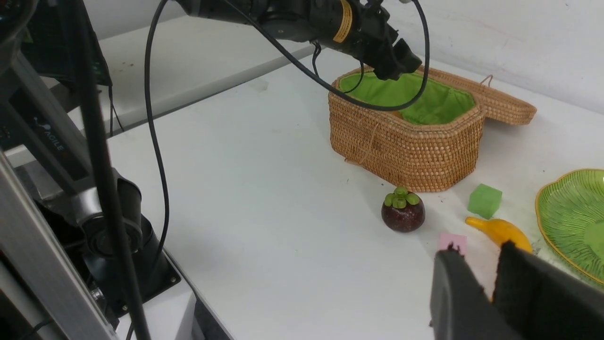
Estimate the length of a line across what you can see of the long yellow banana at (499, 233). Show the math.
Real size ≈ 3.5 cm
Opposite edges: (494, 242), (508, 222)
Apparent size = √((508 - 494)² + (242 - 222)²) = 24 px
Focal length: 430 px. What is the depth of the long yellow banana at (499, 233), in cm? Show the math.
Depth = focal length × real size / apparent size = 430 × 3.5 / 24 = 62.7 cm
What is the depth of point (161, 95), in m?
1.164
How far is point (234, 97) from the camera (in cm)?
107.8
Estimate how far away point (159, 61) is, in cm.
136.3
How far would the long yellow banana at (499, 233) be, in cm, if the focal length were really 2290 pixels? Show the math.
Depth = focal length × real size / apparent size = 2290 × 3.5 / 24 = 334.0 cm
